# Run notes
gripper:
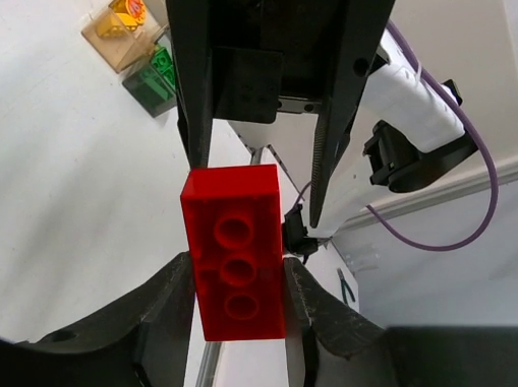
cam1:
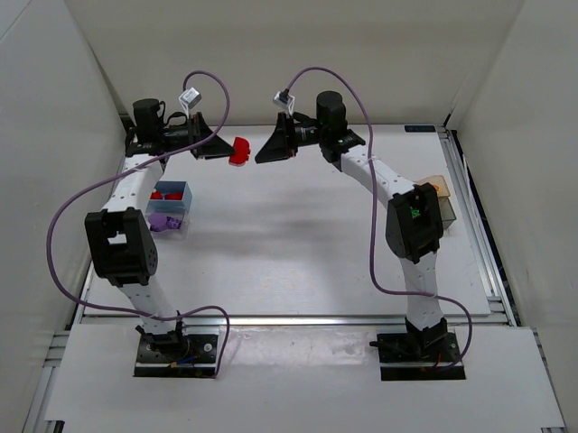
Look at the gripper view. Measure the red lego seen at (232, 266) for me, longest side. Around 2.6 inches
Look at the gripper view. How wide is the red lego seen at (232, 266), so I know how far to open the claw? Around 1.2 inches
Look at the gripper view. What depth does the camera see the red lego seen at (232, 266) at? Around 5.5 inches
